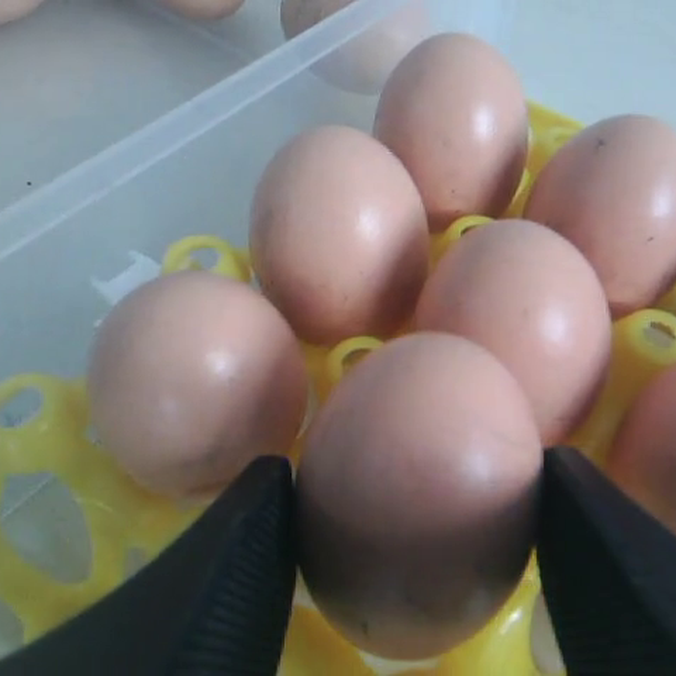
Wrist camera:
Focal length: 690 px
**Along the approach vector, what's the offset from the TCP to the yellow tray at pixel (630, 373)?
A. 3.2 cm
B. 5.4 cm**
A.

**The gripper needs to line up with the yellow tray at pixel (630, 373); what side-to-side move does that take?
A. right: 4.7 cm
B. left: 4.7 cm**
A.

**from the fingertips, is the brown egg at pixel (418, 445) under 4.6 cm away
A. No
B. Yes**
B.

